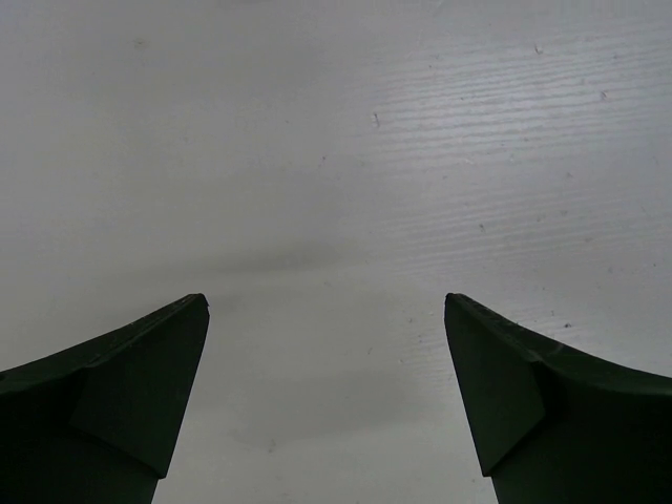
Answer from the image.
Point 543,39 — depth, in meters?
approx. 0.206 meters

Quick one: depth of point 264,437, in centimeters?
approx. 24.8 centimeters

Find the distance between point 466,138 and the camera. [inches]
approx. 8.5 inches

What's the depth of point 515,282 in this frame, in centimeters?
approx. 22.5 centimeters

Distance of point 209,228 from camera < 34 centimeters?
yes

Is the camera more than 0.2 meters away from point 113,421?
no

